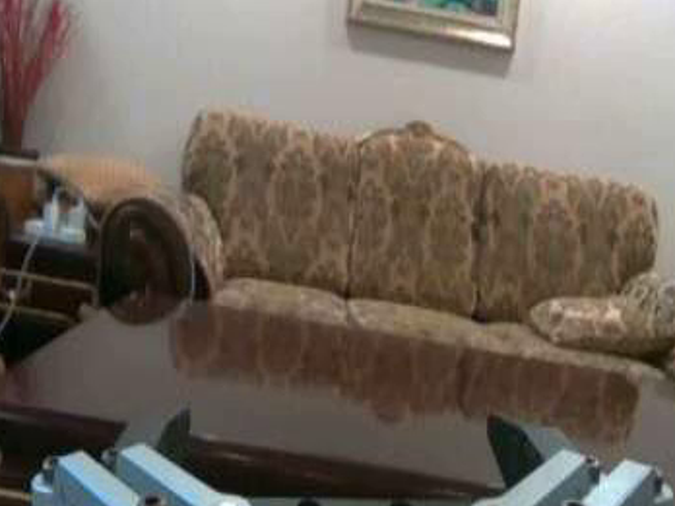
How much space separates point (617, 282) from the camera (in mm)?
2671

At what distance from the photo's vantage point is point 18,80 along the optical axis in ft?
8.861

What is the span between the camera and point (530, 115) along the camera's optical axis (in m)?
2.983

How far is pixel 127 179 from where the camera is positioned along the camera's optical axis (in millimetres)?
2487

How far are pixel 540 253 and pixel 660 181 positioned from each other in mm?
823

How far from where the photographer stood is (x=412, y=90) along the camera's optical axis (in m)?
2.952

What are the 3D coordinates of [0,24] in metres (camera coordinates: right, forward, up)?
(-1.452, 2.612, 0.740)

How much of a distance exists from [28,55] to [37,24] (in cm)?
12.9

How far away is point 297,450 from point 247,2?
231.0 centimetres

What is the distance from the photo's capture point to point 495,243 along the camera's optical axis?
2672 mm

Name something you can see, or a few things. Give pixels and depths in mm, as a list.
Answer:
- table (321, 388): 1163 mm

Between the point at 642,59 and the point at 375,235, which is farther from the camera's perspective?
the point at 642,59

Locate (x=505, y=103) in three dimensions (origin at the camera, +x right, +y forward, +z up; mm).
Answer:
(782, 2975, 530)

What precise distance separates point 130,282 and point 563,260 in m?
1.723

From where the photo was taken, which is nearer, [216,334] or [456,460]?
[456,460]

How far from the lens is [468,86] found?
2962mm

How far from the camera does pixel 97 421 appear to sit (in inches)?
33.66

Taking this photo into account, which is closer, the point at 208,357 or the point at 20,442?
the point at 20,442
